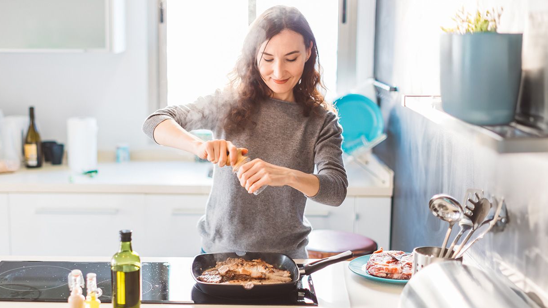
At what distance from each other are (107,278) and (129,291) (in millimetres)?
292

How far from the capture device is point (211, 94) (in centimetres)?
202

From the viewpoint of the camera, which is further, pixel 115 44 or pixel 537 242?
pixel 115 44

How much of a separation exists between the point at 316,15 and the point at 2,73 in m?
1.79

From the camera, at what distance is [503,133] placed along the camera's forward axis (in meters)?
1.04

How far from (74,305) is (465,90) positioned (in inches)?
37.3

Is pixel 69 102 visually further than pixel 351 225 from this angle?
Yes

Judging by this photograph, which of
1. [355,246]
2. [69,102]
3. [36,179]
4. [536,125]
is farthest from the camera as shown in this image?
[69,102]

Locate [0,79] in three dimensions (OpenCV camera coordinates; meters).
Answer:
(-1.53, -0.42, 3.48)

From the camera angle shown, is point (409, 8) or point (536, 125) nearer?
point (536, 125)

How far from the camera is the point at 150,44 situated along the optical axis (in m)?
3.50

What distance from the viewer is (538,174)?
49.9 inches

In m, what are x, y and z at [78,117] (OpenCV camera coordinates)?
(-1.07, -0.20, 3.42)

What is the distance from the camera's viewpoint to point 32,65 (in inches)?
137

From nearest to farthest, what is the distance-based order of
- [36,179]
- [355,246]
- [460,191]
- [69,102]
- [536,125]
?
[536,125], [460,191], [355,246], [36,179], [69,102]

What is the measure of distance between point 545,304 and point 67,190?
2.24 m

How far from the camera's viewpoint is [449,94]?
120 centimetres

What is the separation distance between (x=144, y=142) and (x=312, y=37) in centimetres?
187

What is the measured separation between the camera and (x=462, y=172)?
1.78 m

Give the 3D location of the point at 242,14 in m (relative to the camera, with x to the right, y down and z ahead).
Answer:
(-0.17, -0.76, 3.41)

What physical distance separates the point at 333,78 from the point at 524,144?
102 inches

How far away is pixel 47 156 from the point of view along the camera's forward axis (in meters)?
3.37

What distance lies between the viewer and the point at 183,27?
11.4 ft
